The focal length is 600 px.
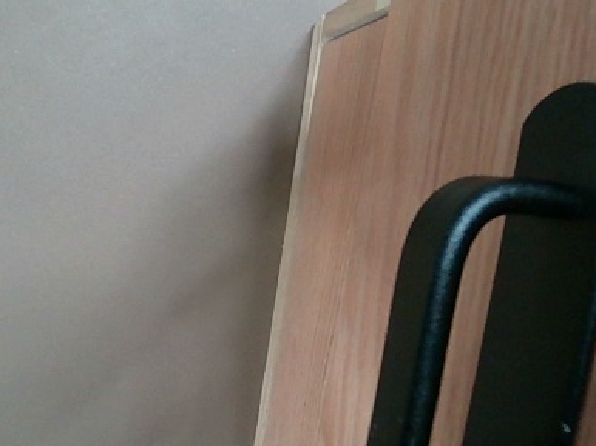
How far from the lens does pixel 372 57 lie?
11.73 inches

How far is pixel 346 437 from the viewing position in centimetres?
23.1

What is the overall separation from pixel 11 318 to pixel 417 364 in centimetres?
28.7

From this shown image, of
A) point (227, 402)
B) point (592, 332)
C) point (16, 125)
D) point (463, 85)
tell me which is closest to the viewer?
point (592, 332)

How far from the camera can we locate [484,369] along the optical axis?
0.15 meters

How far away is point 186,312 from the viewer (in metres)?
0.37

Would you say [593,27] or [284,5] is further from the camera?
[284,5]

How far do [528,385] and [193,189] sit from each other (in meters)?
0.26

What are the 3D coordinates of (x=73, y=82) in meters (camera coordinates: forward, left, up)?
(0.330, 0.126, 0.078)

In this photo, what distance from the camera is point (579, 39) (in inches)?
5.92

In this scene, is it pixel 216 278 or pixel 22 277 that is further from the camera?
pixel 216 278

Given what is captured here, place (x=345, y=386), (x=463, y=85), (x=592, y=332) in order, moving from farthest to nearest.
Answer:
(x=345, y=386)
(x=463, y=85)
(x=592, y=332)

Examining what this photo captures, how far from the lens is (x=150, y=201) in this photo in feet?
1.16

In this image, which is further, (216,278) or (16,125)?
(216,278)

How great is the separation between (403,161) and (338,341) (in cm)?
8.2

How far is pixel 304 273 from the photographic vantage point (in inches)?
13.60

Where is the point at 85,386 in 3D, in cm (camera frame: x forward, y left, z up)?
(34.9, 12.9, -9.9)

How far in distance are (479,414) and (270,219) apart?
0.24 meters

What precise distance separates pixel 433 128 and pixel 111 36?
21.3 centimetres

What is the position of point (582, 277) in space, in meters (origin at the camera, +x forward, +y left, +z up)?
(0.133, -0.061, -0.012)

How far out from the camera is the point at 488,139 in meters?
0.18

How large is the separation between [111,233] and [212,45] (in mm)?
125

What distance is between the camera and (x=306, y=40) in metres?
0.38
